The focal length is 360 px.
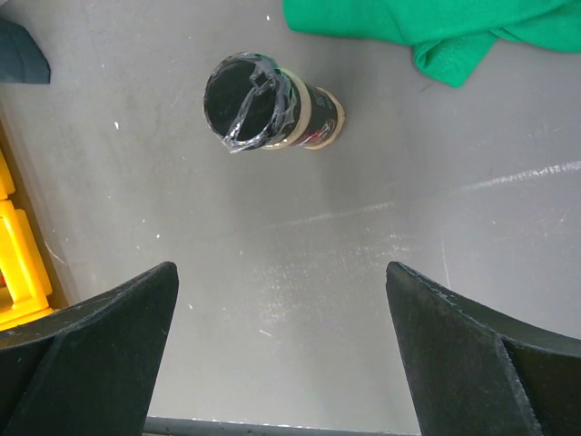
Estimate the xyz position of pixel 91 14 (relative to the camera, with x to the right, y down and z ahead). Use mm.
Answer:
(-173, -179, 305)

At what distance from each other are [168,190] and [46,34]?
7.52 inches

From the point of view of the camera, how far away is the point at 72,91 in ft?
1.090

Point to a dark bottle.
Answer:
(264, 102)

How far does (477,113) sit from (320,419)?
0.870ft

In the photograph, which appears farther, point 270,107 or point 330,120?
point 330,120

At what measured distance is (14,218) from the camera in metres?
0.367

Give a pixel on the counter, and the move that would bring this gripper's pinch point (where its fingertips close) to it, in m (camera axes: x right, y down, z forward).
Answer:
[363,228], offset (0.056, -0.015, 0.104)

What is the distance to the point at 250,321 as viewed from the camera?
0.309 meters

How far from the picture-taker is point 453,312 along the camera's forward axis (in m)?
0.090

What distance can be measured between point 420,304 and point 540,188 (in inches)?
5.93

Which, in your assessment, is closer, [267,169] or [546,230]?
[546,230]

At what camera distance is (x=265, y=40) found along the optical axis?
0.250m

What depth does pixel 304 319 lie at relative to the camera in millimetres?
287

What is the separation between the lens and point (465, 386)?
3.18 inches

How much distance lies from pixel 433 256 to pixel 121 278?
0.298 meters

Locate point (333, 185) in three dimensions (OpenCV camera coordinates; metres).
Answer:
(0.031, -0.025, 0.254)

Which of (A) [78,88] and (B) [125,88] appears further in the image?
(A) [78,88]

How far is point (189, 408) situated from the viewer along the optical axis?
0.363 m
